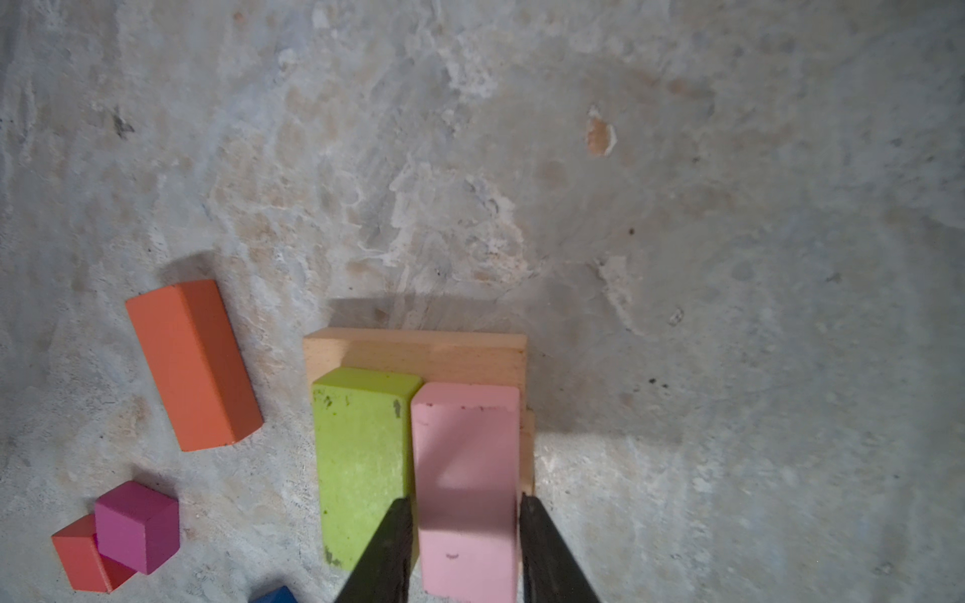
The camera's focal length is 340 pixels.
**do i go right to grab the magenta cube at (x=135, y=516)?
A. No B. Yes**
A.

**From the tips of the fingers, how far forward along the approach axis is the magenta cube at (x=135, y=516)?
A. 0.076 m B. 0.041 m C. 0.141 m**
B.

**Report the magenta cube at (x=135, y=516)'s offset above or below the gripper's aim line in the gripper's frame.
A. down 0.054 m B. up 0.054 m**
A.

